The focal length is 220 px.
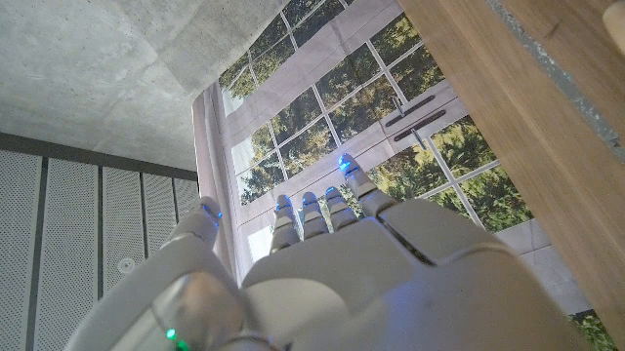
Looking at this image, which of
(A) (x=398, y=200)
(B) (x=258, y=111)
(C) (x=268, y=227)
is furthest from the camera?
(B) (x=258, y=111)

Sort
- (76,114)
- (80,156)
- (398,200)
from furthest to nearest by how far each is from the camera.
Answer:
(80,156), (76,114), (398,200)

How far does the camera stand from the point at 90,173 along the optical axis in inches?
44.78

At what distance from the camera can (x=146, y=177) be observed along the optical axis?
4.439 ft

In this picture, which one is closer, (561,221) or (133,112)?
(561,221)

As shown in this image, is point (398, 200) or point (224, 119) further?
point (224, 119)

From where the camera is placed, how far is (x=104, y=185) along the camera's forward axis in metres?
1.159

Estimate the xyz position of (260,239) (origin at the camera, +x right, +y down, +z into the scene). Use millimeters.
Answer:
(-150, 172, 695)

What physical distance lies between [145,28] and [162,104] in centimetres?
36.1

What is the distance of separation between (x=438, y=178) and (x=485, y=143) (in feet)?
0.363

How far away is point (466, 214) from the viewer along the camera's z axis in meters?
0.461

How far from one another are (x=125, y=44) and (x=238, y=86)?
415 mm

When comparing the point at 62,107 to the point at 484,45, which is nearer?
the point at 484,45

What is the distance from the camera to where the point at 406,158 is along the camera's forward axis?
0.532 m

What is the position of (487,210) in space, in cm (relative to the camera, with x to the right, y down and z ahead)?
(36.8, 5.6, 44.5)

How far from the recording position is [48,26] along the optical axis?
70.7 cm

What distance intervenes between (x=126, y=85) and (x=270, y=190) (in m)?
0.808

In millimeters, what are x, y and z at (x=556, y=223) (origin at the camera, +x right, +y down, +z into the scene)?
(401, 64, 353)

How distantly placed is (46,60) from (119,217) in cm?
68.6

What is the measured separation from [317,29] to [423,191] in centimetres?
59.2

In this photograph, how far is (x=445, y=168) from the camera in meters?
0.491

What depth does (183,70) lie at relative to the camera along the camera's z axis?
0.954m

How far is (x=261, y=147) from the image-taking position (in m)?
0.771
